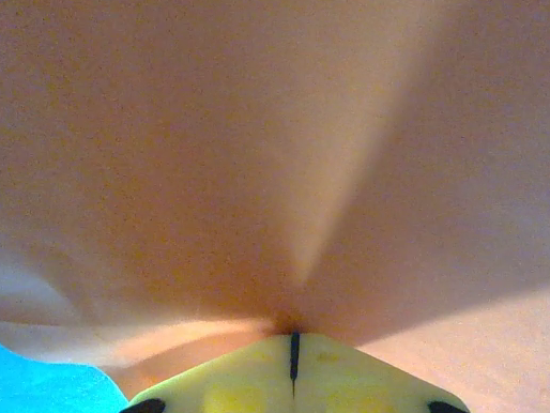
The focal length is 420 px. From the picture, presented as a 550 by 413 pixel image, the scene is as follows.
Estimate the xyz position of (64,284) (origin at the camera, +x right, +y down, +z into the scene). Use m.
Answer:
(-0.037, 0.014, 0.076)

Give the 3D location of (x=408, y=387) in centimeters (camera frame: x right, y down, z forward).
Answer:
(2.2, 2.9, 6.7)

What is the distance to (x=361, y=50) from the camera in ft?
0.211

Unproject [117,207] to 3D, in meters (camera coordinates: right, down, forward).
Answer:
(-0.026, 0.000, 0.070)

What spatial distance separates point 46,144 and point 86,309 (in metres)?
0.033

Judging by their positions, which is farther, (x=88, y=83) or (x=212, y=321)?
(x=212, y=321)

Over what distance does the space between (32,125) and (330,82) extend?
4.5 centimetres

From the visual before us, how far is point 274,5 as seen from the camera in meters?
0.059

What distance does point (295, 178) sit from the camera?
0.241 feet

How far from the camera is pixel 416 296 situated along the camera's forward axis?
0.306ft

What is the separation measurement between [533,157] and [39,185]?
3.49 inches

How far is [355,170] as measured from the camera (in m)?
0.075

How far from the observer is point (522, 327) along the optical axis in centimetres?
10.5

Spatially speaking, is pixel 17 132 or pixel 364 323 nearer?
pixel 17 132

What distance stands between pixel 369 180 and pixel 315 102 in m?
0.019

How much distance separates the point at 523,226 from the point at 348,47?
0.057 m

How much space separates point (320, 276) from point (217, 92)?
1.66 inches

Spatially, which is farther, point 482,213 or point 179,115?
point 482,213

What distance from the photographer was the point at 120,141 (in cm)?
6.5

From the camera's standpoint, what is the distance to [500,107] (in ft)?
0.240

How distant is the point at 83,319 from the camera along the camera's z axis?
8.1 centimetres
